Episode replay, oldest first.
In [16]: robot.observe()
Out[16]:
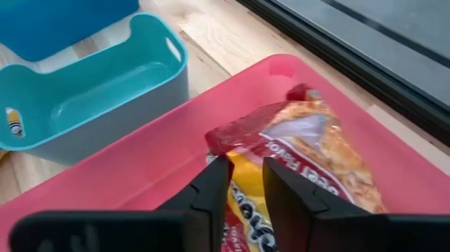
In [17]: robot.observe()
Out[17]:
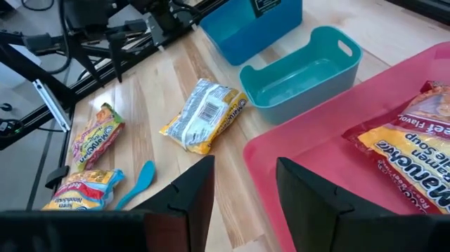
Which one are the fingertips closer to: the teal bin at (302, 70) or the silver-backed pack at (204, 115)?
the silver-backed pack
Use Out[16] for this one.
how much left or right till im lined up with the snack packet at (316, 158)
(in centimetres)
3.7 cm right
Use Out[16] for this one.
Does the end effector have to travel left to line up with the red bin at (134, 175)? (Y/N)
Y
